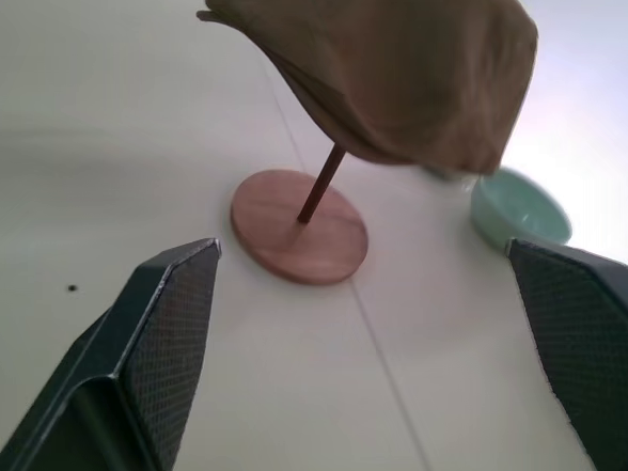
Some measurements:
- Can you estimate how far the surface at (581, 270) is from the surface at (294, 173)? Answer in inches.
= 15.4
- Estimate how far from the lens the surface at (169, 409) is. Answer in inches.
= 2.8
- I want to know how far the surface at (202, 222) is from the camera. Answer in inches.
= 14.7
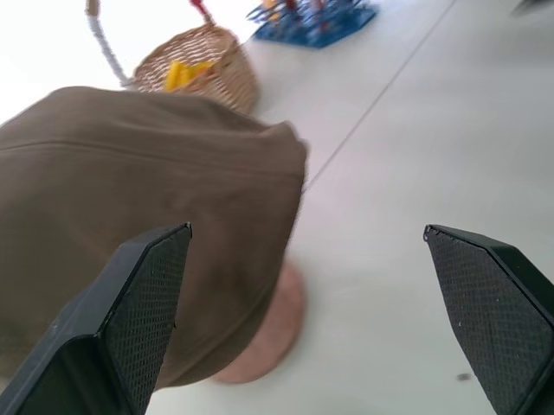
- Can you estimate how far the surface at (500, 289) is from the surface at (178, 80)? Answer in inches.
= 22.3
- Estimate how far from the lens the surface at (178, 80) is. Answer in inches.
= 21.6
- I want to know how far the surface at (484, 290) is from the camera. Answer in inches.
= 3.0
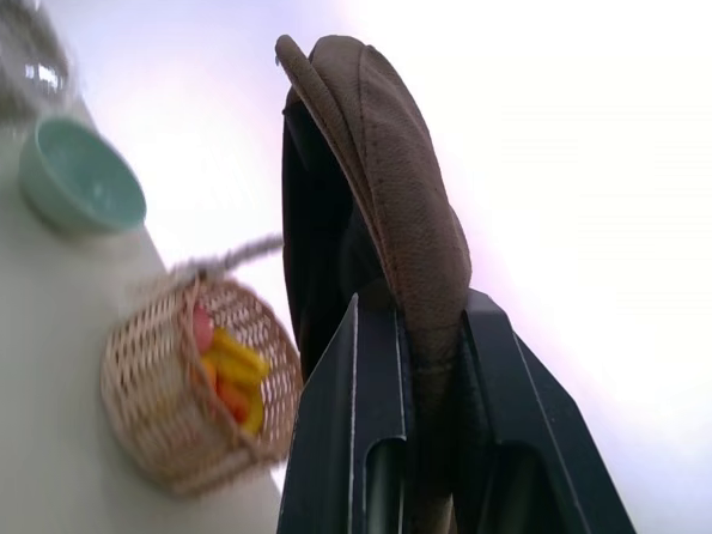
- Can you estimate how far the cap at (377, 182) is from the surface at (525, 360)? Answer in inches.
= 1.4
- Estimate how far from the lens the cap at (377, 182) is. Answer in inches.
= 3.1
- I want to know how far the surface at (394, 80) is from the camera. Answer in inches.
= 3.9
